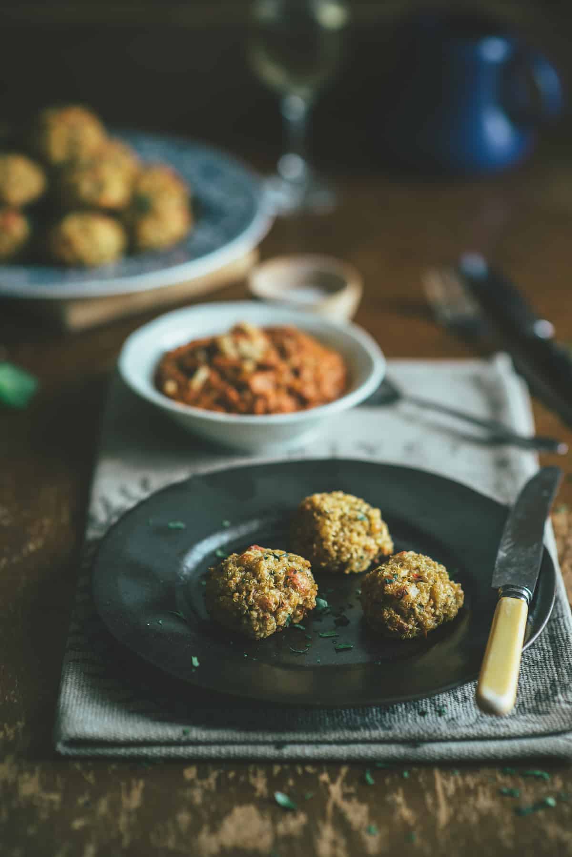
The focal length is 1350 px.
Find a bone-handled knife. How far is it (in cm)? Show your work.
Pixel: (515, 590)
Endpoints: (490, 712), (540, 469)
Size in the image = √((540 − 490)² + (712 − 469)²) = 248 px
True size ≈ 11.4 cm
Distance = focal length × true size ÷ size in the image = 1350 × 11.4 ÷ 248 = 62.1 cm
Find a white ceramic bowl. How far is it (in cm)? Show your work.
Pixel: (250, 424)
Endpoints: (118, 362), (381, 378)
Size in the image = √((381 − 118)² + (378 − 362)²) = 263 px
True size ≈ 15.4 cm
Distance = focal length × true size ÷ size in the image = 1350 × 15.4 ÷ 263 = 79.0 cm
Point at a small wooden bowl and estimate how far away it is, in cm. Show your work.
Pixel: (309, 284)
Endpoints: (249, 275), (362, 292)
Size in the image = √((362 − 249)² + (292 − 275)²) = 114 px
True size ≈ 7.9 cm
Distance = focal length × true size ÷ size in the image = 1350 × 7.9 ÷ 114 = 93.6 cm
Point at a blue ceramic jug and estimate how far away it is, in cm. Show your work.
Pixel: (465, 97)
Endpoints: (383, 107), (560, 85)
Size in the image = √((560 − 383)² + (107 − 85)²) = 178 px
True size ≈ 15.1 cm
Distance = focal length × true size ÷ size in the image = 1350 × 15.1 ÷ 178 = 114.5 cm
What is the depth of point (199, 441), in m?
0.782
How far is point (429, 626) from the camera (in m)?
0.608
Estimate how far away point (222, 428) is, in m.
0.743
